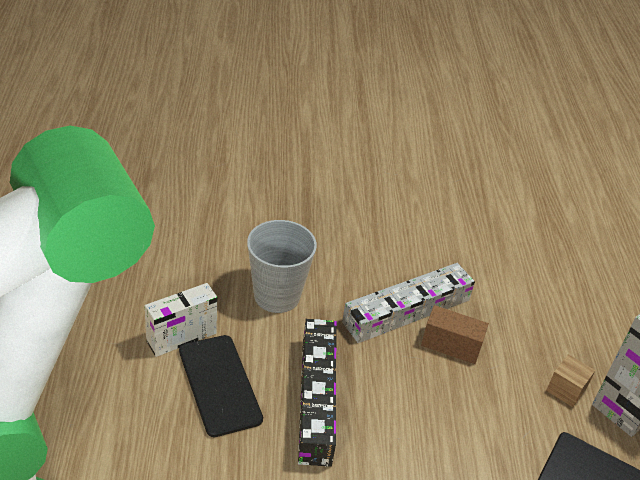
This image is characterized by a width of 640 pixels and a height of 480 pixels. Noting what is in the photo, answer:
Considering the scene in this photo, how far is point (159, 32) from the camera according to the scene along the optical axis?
1.702 meters

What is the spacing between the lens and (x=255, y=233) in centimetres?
116.8

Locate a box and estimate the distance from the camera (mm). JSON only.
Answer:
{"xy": [406, 302], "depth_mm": 1178}

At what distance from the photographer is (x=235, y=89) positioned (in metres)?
1.583

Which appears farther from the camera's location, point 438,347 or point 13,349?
point 438,347

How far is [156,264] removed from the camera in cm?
124.1

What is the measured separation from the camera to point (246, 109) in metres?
1.541

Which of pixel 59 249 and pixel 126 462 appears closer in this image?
pixel 59 249

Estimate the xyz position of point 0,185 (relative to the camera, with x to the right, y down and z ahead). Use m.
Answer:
(-0.483, -0.082, 1.332)

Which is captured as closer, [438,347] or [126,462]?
[126,462]

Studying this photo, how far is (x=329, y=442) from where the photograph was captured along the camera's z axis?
997 millimetres

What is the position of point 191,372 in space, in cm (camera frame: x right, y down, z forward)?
(-16.0, 16.5, 109.7)

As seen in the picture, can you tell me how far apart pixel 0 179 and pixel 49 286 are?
725 mm

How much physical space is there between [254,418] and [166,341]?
0.154 metres

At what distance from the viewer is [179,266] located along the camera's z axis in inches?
48.92

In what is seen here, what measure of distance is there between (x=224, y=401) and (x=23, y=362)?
38.3cm

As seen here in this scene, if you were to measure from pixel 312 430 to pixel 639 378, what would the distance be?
1.297ft

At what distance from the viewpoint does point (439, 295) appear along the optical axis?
3.925 feet
